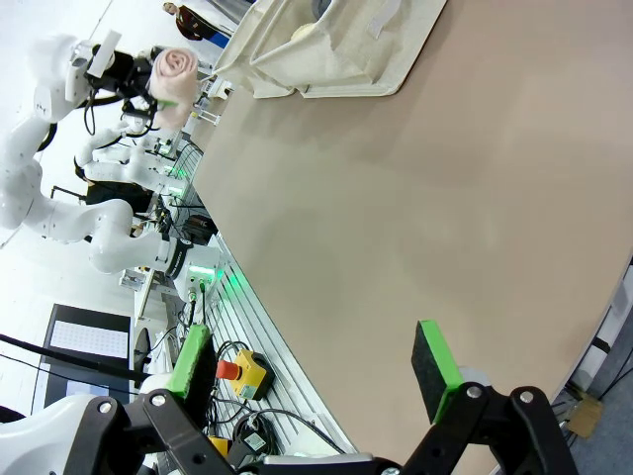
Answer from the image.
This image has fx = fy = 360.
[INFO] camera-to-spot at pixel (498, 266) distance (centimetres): 23.6
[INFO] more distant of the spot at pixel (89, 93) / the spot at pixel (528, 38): spot at pixel (89, 93)
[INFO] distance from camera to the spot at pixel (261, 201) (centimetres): 61.6
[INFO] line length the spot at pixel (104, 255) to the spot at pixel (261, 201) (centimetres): 53.7
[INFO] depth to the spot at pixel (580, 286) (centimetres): 18.2
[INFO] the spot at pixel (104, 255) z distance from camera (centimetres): 84.4
